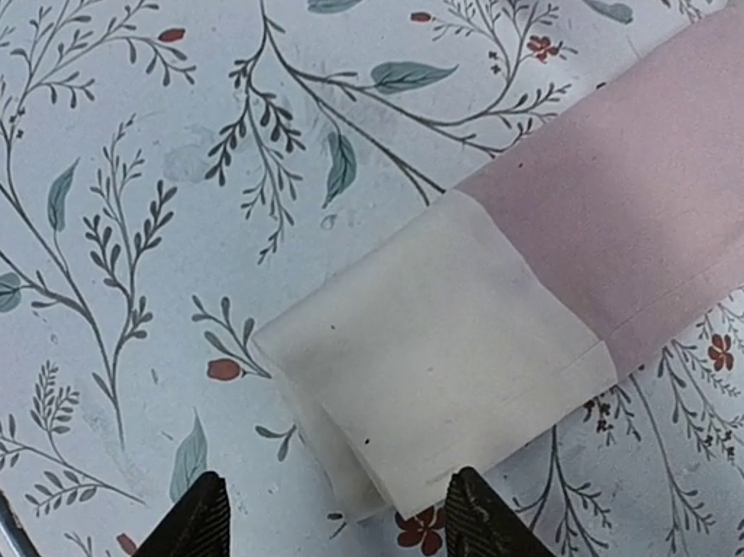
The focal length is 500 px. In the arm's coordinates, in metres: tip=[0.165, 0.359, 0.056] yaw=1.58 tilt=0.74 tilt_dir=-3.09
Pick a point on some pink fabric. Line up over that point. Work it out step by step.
Pink fabric: pixel (643, 203)
Where the gripper would land: (344, 461)
Offset right in the image ≈ 0.105 m
Offset up in the image ≈ 0.074 m
Image right, in the arm's axes = (cos(yaw), sin(yaw)) = (cos(1.58), sin(1.58)) = (-0.009, 1.000)
Image up, in the arm's axes = (-sin(yaw), cos(yaw)) = (-1.000, -0.009)
Move = offset right × image right + offset up × image up = 0.105 × (-0.009, 1.000) + 0.074 × (-1.000, -0.009) = (-0.075, 0.104) m
Target = tip + move = (0.165, 0.359) + (-0.075, 0.104) = (0.090, 0.463) m
Length of the move = √((-0.075)² + 0.104²) = 0.128 m
Lined up already (within 0.02 m)? 0.128 ≥ 0.02, so no
